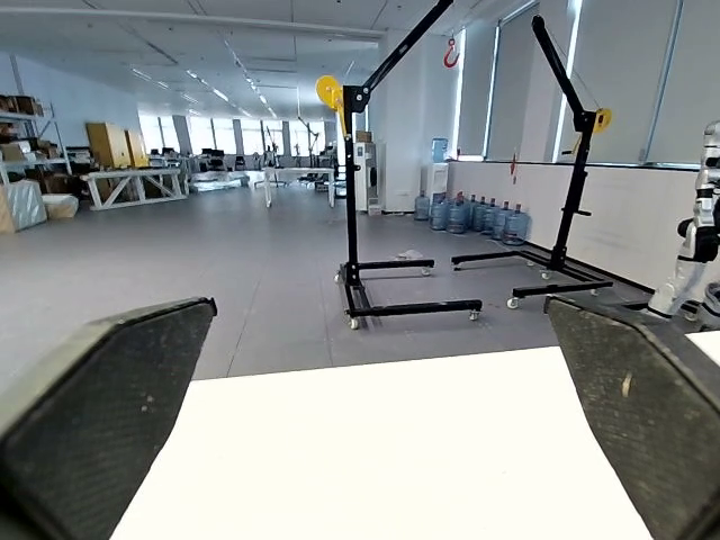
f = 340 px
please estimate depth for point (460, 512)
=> 27.7 centimeters
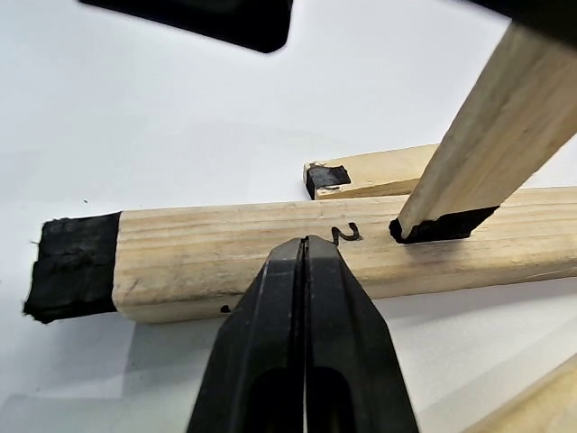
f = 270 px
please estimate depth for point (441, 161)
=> 7.9 centimeters
